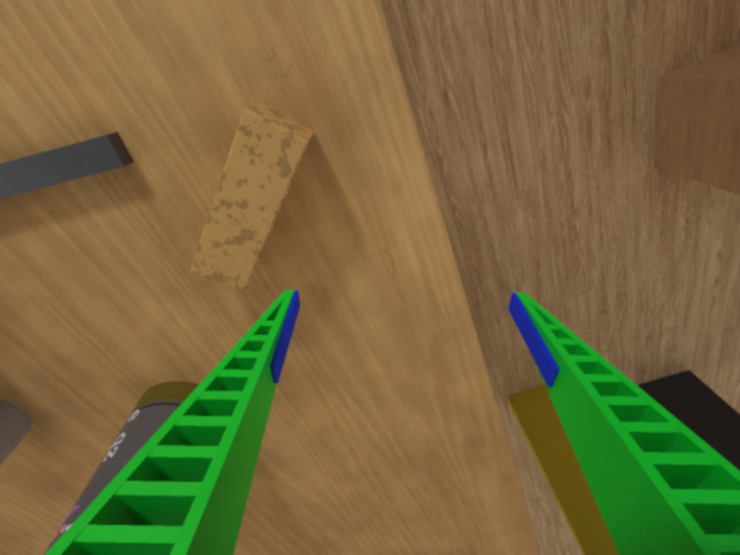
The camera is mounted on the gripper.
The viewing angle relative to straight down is 31 deg.
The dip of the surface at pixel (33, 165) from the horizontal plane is 0 deg.
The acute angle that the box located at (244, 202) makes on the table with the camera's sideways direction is 62 deg.
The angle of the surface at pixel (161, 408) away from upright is 0 deg.
